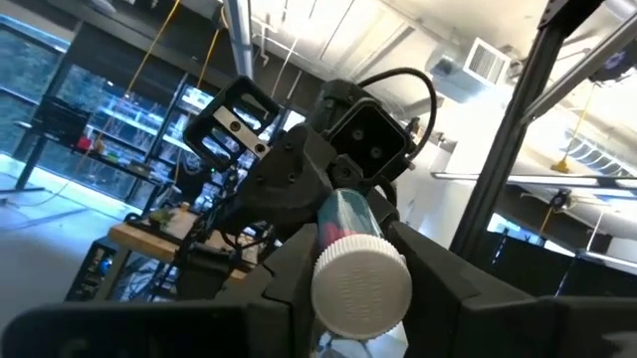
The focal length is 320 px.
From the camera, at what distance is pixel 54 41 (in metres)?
3.89

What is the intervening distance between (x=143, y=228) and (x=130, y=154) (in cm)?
267.6

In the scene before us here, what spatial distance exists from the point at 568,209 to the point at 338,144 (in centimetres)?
558.8

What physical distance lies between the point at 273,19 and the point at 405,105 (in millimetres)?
2118

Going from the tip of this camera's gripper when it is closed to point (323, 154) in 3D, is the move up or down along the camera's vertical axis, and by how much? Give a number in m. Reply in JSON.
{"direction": "up", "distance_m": 0.036}

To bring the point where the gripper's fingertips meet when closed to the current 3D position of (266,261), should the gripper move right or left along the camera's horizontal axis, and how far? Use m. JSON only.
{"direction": "left", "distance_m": 0.023}

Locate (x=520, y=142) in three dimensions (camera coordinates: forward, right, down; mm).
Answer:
(539, 333, -67)

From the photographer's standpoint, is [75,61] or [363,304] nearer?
[363,304]

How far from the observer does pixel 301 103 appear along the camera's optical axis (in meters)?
4.92

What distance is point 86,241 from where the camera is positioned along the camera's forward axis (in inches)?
119.29

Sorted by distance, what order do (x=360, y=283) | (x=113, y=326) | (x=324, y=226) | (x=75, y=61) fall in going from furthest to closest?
(x=75, y=61)
(x=324, y=226)
(x=360, y=283)
(x=113, y=326)

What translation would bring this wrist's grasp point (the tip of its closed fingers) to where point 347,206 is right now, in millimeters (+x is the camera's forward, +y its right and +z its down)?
(5, -1, -10)

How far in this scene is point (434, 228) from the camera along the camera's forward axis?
4679mm

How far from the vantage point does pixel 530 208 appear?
4676mm

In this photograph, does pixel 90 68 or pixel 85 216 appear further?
pixel 90 68

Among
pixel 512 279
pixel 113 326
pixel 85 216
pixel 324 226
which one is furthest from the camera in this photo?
pixel 85 216

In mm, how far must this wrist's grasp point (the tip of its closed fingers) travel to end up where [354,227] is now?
15

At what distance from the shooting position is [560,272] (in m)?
2.22

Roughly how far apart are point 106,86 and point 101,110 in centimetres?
32.3

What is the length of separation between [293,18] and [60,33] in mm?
2879

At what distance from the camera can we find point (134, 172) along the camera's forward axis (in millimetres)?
3845

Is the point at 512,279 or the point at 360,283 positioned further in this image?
the point at 512,279

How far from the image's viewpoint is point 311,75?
4.96 m

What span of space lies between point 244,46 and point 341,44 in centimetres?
143.3

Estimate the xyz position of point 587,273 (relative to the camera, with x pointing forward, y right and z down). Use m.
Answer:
(2.079, 1.732, 0.599)

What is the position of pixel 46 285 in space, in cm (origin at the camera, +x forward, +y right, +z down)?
(219.9, -189.9, 71.5)

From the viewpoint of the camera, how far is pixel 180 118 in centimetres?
422.6
